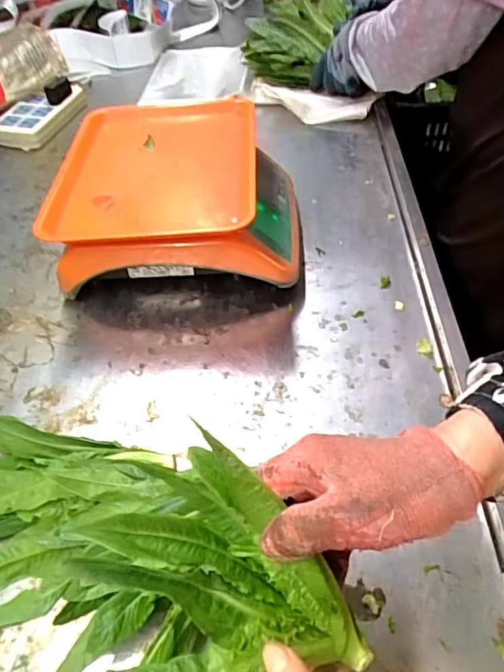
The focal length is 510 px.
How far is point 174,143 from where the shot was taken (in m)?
0.656

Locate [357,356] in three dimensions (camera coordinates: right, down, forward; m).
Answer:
(0.114, 0.022, 0.556)

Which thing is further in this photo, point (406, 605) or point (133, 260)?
point (133, 260)

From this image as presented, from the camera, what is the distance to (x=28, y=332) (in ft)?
1.985

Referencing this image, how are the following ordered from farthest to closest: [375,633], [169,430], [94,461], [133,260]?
1. [133,260]
2. [169,430]
3. [94,461]
4. [375,633]

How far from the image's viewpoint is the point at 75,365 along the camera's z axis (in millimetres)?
568

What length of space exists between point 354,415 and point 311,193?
362 mm

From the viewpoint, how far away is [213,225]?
0.541 metres

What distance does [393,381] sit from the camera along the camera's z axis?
1.747 ft

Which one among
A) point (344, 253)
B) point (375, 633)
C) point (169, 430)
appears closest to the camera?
point (375, 633)

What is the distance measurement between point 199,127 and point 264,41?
1.126 ft

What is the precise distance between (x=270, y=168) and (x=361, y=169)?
0.174 m

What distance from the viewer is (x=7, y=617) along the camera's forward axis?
0.403 meters

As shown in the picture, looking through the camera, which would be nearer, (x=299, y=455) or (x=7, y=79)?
(x=299, y=455)

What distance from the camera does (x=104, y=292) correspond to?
64.5cm

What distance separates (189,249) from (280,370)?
167 millimetres

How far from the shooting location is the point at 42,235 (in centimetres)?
52.1

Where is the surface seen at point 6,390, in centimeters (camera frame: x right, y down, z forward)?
(-26.3, 5.9, 55.2)

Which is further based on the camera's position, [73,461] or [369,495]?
[73,461]

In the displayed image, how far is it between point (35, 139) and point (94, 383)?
53.7 cm

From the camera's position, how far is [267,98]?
2.977ft

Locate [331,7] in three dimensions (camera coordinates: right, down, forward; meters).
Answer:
(0.136, -0.563, 0.880)

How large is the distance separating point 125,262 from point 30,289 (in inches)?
6.21
